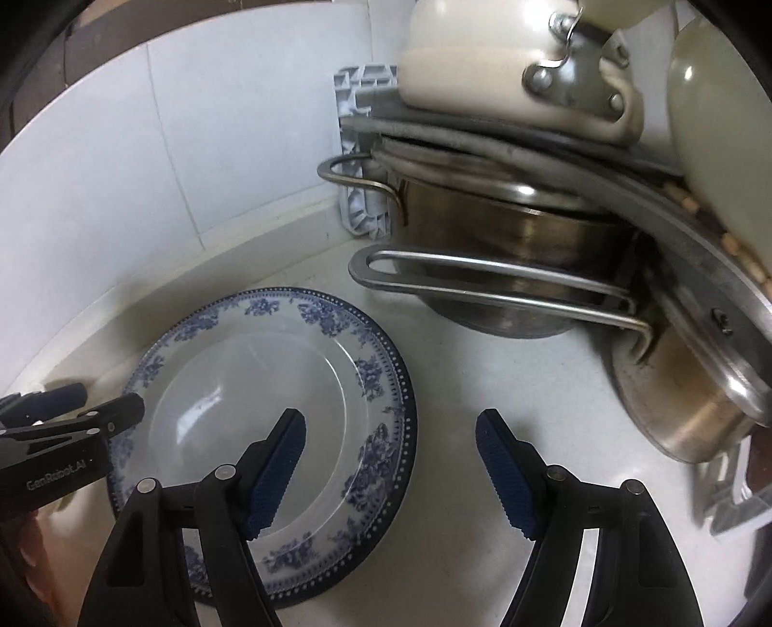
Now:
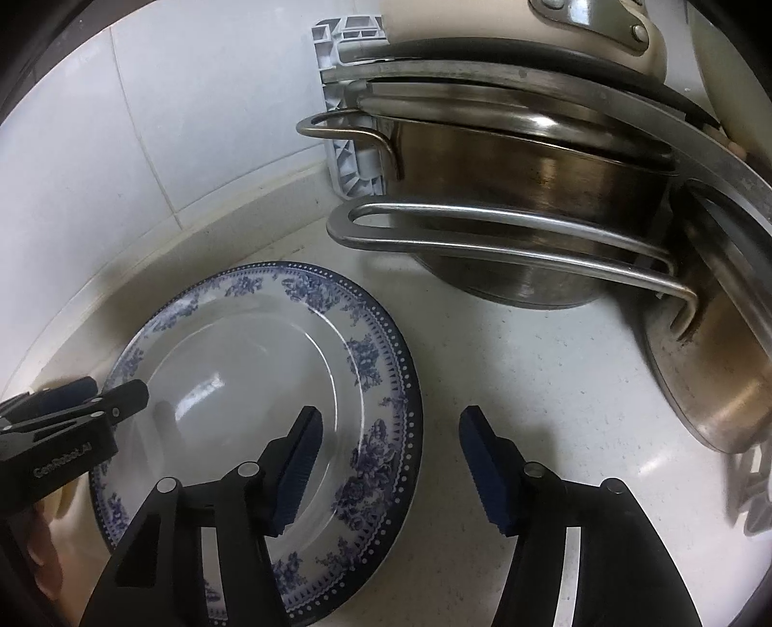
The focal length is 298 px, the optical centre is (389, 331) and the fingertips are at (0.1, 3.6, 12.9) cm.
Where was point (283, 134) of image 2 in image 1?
[301, 170]
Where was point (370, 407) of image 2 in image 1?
[374, 414]
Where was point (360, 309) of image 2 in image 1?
[367, 334]
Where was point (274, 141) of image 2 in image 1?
[293, 175]
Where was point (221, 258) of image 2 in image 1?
[239, 279]
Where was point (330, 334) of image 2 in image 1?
[340, 354]
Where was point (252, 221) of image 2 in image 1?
[268, 248]
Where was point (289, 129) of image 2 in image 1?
[307, 167]
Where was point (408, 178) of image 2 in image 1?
[413, 226]
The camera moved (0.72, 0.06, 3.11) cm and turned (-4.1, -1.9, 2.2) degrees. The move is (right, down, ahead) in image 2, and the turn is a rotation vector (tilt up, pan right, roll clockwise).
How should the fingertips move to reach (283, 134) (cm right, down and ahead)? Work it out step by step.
Same point in image 1: (301, 170)
Lens distortion: too large to triangulate
Estimated depth ~ 18.3 cm
Right of the camera ~ -8.3 cm
Down from the camera ~ -15.3 cm
Offset = (right, down, depth) - fingertips = (-8.3, -15.3, 18.3) - (0.1, 3.6, 12.9) = (-8.4, -18.9, 5.4) cm
Between the fingers? no
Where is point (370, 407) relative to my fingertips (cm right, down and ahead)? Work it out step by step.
Same point in image 1: (374, 414)
Lens distortion: small
With the camera's turn undone = (374, 414) rotated by (4.1, 1.9, -2.2) degrees = (387, 392)
Parallax in x = 387 - 370 = 17 px
Pixels from centre = 387 - 389 = -2 px
Depth = (focal length * move right - pixels from centre * move ahead) / parallax = (298 * 0.72 - (-2) * 3.11) / 17 = (214.56 - (-6.22)) / 17 = 220.78 / 17 = 13.0 cm
Right of the camera = (x - centre x) * depth / focal length = (370 - 389) * 13.0 / 298 = -0.8 cm
Down from the camera = (y - centre y) * depth / focal length = (407 - 331) * 13.0 / 298 = 3.3 cm
Offset = (right, down, depth) - fingertips = (-0.8, 3.3, 13.0) - (0.1, 3.6, 12.9) = (-0.9, -0.3, 0.1) cm
Between the fingers? yes
